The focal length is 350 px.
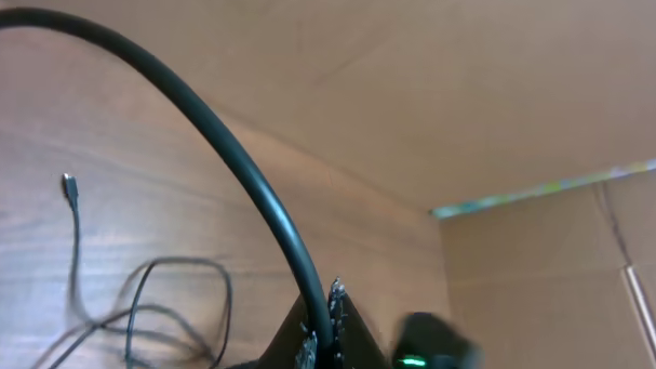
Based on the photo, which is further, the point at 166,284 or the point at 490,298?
the point at 490,298

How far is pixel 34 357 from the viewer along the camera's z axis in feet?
1.159

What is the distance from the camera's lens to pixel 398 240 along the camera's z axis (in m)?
0.936

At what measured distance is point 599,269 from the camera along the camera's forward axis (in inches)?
32.80

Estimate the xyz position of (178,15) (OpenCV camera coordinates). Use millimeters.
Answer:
(-194, -220, 452)

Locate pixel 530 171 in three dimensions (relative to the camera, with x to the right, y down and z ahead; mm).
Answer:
(506, -32, 873)

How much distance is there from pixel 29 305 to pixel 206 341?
21.0cm

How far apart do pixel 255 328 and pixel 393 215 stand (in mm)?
519

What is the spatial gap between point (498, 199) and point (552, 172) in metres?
0.182

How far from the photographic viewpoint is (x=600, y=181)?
88.7 cm

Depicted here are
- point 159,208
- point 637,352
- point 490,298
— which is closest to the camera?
point 159,208

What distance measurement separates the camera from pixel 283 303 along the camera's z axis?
1.976 feet

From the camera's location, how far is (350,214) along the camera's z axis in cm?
81.5

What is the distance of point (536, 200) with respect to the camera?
98.0 cm

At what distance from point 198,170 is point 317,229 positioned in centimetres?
27.0

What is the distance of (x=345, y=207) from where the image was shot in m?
0.809

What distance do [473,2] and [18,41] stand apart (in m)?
0.567

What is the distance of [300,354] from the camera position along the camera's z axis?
6.0 centimetres

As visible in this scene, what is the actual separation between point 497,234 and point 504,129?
435 mm

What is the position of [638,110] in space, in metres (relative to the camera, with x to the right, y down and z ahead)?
(0.586, -0.139, 0.654)

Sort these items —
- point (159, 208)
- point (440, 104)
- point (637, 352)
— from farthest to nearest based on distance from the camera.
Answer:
point (637, 352), point (440, 104), point (159, 208)

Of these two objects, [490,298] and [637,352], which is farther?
[490,298]

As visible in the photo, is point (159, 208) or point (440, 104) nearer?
point (159, 208)
